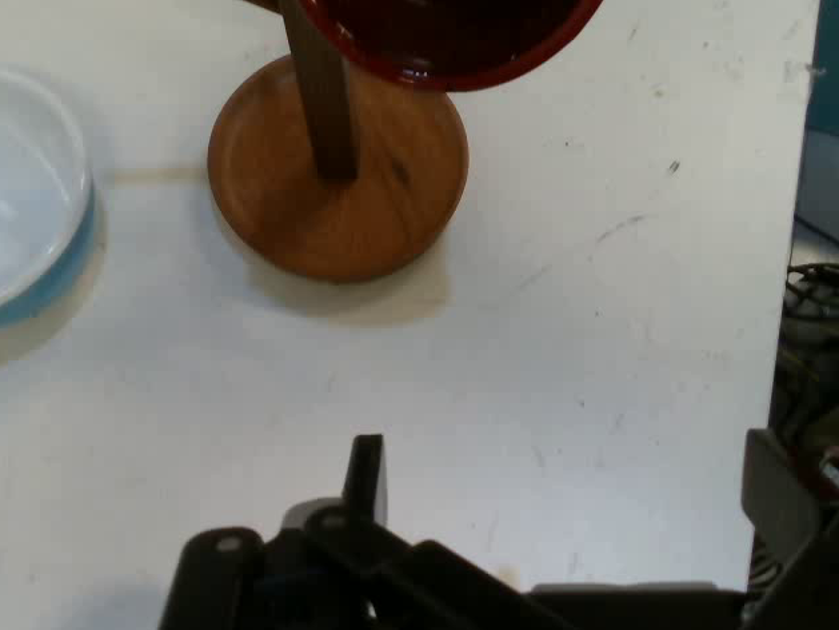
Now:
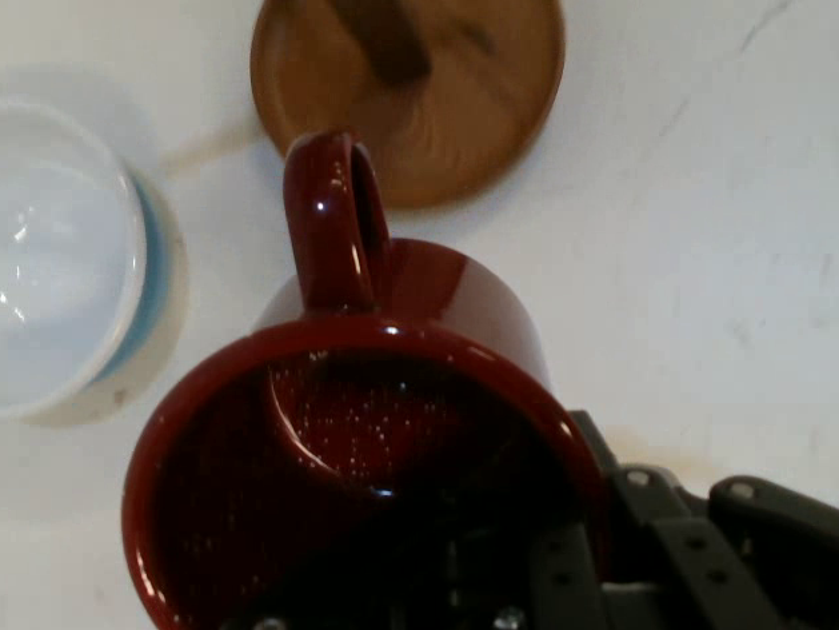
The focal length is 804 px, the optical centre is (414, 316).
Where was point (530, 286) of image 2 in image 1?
[381, 363]
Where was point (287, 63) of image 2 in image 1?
[246, 137]
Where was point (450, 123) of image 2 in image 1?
[359, 220]
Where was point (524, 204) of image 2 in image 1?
[397, 299]
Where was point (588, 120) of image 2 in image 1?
[465, 253]
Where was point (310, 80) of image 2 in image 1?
[260, 155]
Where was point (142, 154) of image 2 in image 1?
[97, 164]
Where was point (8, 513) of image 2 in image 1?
out of view
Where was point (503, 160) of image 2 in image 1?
[391, 260]
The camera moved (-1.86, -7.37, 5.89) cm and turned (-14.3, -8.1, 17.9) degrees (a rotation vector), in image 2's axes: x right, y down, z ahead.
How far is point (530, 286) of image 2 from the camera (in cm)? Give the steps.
In image 1: (381, 363)
Lens distortion: small
Without the rotation = (381, 363) rotated by (14.3, 8.1, -17.9) degrees = (479, 153)
Shift in y = 153 - 286 = -133 px
Pixels from centre = 153 - 316 = -163 px
Depth = (focal length * move down - pixels from centre * move ahead) / shift = (804 * (-7.37) - (-163) * 5.89) / (-133) = (-5925.48 - (-960.07)) / (-133) = -4965.41 / (-133) = 37.3 cm
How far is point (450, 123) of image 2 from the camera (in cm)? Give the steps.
In image 1: (359, 220)
Lens distortion: small
Without the rotation = (359, 220) rotated by (14.3, 8.1, -17.9) degrees = (411, 15)
Shift in y = 15 - 123 = -108 px
Pixels from centre = 15 - 316 = -301 px
Depth = (focal length * move down - pixels from centre * move ahead) / shift = (804 * (-7.37) - (-301) * 5.89) / (-108) = (-5925.48 - (-1772.89)) / (-108) = -4152.59 / (-108) = 38.4 cm
